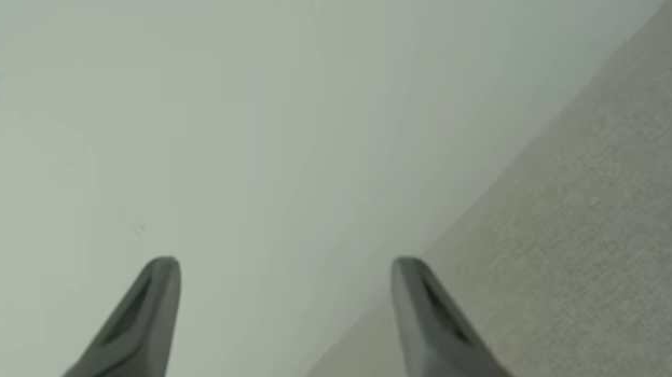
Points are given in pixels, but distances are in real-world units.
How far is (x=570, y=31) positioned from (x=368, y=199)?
0.908 feet

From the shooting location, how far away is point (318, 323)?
2.474ft

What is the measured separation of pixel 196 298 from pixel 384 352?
1.319 ft

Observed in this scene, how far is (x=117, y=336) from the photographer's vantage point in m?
0.082

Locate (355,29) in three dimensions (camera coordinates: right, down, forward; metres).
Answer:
(0.019, -0.168, 0.583)

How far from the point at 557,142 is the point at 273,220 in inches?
14.88

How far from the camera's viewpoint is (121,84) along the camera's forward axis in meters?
0.613

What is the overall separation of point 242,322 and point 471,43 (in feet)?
1.569

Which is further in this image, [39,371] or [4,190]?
[39,371]

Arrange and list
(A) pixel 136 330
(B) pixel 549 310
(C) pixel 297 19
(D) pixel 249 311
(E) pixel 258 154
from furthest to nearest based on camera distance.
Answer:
(D) pixel 249 311 → (E) pixel 258 154 → (C) pixel 297 19 → (B) pixel 549 310 → (A) pixel 136 330

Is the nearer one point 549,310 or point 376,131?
point 549,310

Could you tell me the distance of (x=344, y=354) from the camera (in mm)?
484

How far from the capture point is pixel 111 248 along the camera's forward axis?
0.710 meters

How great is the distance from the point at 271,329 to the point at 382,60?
0.409 metres

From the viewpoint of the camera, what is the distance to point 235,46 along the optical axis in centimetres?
59.3

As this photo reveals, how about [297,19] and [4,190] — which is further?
[4,190]

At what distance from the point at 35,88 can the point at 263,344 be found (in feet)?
1.537

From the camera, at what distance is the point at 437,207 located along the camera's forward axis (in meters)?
0.669

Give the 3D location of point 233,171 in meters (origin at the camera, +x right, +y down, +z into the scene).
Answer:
(-0.128, -0.022, 0.655)

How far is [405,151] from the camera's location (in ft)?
2.096

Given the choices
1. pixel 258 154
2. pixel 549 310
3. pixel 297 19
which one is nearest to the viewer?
pixel 549 310

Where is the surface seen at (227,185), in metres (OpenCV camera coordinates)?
(-0.138, -0.004, 0.663)

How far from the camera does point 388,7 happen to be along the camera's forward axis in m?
0.573
